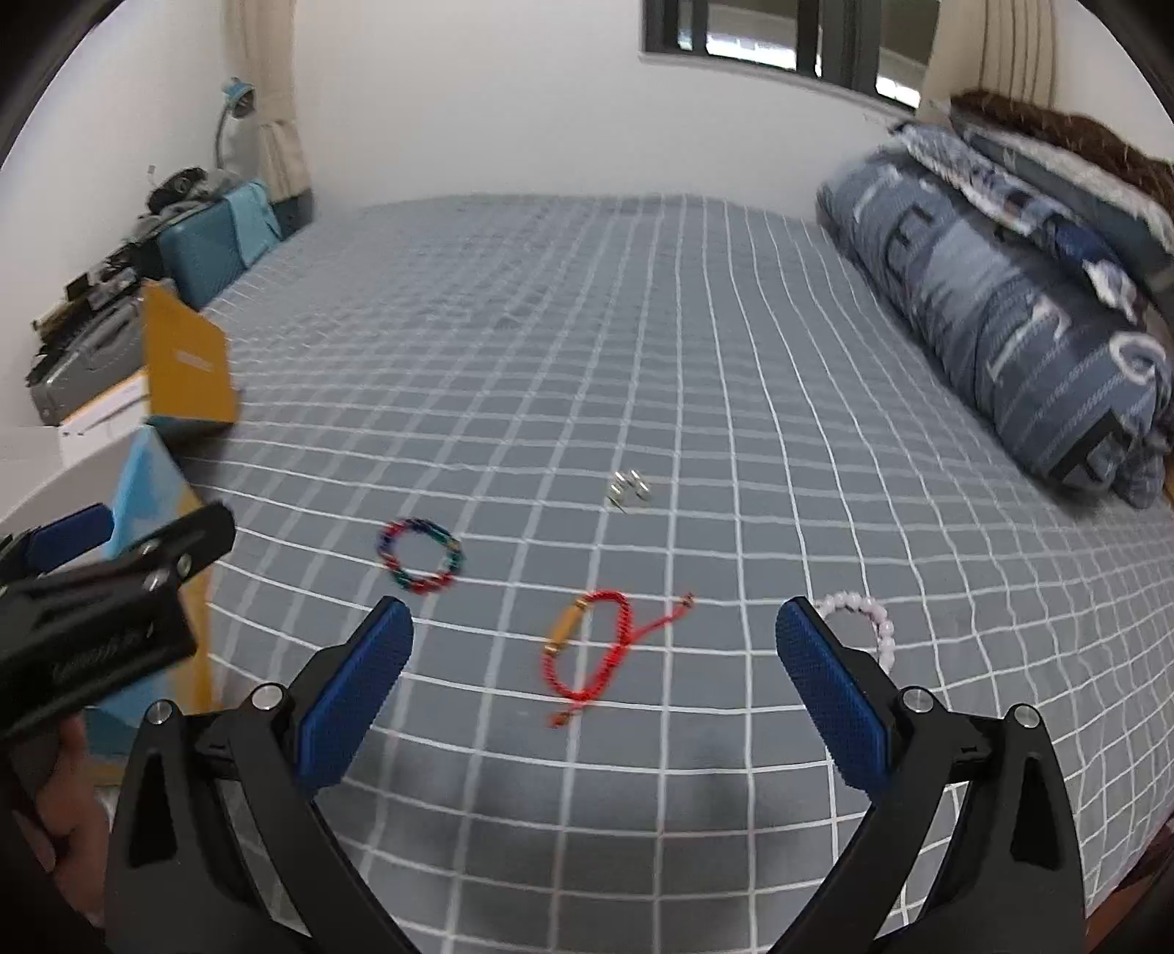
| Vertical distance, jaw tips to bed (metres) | 0.13 |
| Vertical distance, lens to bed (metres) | 0.25 |
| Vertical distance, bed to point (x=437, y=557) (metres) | 0.00 |
